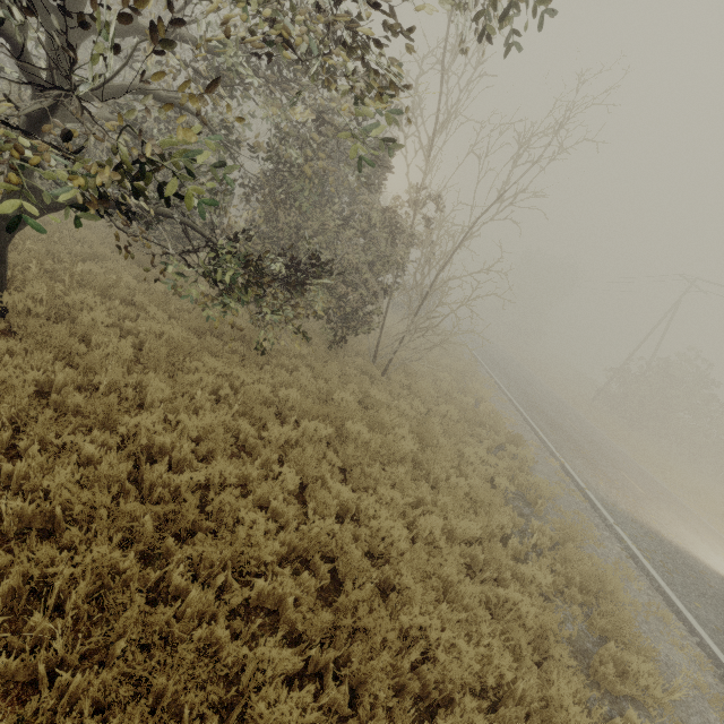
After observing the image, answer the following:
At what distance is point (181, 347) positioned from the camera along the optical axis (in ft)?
23.8

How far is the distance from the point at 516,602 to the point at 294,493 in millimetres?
3615

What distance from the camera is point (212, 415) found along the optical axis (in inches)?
223

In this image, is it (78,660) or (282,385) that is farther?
(282,385)

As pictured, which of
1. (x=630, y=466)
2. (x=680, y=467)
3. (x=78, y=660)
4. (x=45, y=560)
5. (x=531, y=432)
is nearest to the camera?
(x=78, y=660)

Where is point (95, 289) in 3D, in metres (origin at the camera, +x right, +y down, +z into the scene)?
(-5.92, -1.62, 8.04)

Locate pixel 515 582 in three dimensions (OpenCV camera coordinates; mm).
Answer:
(2643, 3794, 6242)

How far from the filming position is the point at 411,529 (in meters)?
6.17

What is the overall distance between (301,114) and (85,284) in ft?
24.5

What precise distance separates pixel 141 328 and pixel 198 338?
1.50 m

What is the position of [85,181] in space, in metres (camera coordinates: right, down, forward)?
(-2.19, -1.43, 2.86)

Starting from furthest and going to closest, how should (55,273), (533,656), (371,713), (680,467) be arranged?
(680,467), (55,273), (533,656), (371,713)

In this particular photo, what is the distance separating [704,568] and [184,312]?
15360 mm

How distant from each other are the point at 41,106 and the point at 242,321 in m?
6.50

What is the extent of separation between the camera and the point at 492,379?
813 inches

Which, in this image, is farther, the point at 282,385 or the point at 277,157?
the point at 282,385

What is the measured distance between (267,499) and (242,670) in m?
2.07

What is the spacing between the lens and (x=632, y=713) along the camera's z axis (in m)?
4.49

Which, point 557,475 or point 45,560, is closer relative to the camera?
point 45,560

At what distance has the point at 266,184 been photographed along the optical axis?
29.9 feet

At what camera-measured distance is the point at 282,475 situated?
554 centimetres

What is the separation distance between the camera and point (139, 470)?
4.73 m

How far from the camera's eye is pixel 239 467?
5.38 metres
